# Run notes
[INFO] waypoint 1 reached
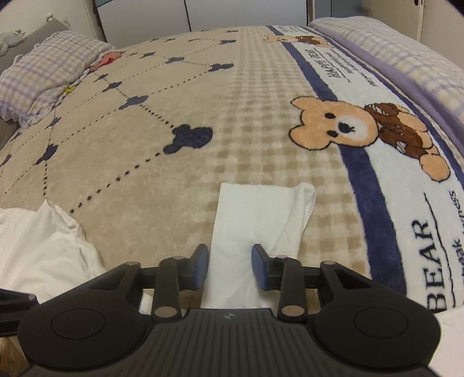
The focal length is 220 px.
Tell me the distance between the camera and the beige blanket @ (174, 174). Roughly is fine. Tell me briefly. Approximately 22 cm.
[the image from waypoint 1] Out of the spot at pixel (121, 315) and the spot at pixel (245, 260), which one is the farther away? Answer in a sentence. The spot at pixel (245, 260) is the farther one.
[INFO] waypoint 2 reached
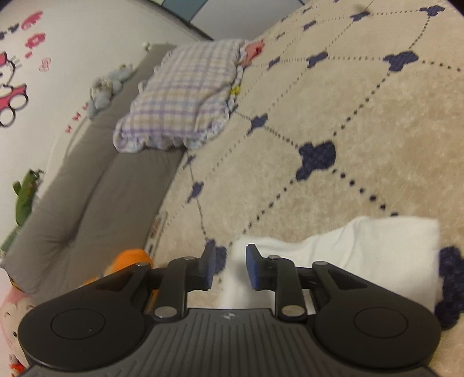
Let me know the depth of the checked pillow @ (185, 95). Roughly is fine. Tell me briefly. 65 cm.
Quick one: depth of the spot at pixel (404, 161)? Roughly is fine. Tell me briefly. Somewhere near 14 cm.
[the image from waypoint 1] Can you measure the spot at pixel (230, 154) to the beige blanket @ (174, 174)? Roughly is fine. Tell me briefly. ~6 cm
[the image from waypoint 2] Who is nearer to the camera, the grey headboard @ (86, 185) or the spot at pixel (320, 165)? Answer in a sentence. The spot at pixel (320, 165) is closest.
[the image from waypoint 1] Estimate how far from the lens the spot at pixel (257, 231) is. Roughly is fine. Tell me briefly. Close to 17 cm.
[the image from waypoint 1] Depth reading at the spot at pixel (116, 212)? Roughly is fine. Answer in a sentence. The spot at pixel (116, 212) sits about 20 cm away.
